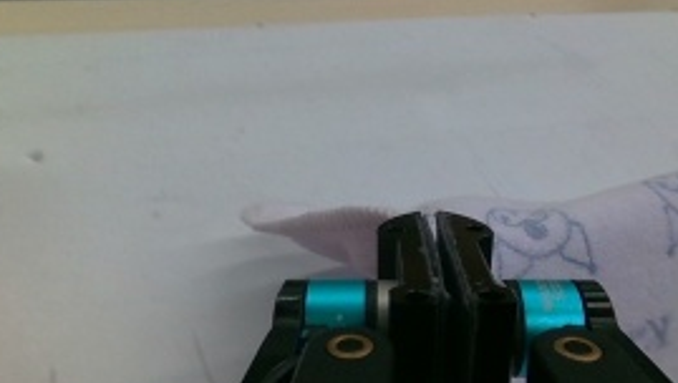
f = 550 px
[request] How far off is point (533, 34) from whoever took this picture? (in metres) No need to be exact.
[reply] 0.38 m
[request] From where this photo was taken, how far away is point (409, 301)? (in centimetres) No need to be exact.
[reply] 8 cm
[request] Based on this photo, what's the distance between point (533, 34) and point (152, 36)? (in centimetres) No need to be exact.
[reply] 25 cm
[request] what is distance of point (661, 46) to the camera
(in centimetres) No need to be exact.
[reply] 40 cm
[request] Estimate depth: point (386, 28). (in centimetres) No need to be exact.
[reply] 35 cm
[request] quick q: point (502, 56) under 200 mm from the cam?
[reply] nope
